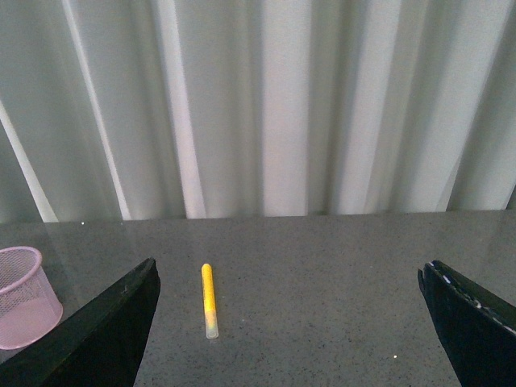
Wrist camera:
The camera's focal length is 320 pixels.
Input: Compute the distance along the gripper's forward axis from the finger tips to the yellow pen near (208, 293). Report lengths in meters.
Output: 0.258 m.
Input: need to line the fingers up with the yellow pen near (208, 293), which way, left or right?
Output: Left.
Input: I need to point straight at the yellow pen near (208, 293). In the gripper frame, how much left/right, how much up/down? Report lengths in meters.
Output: 0.082 m left, 0.286 m down.
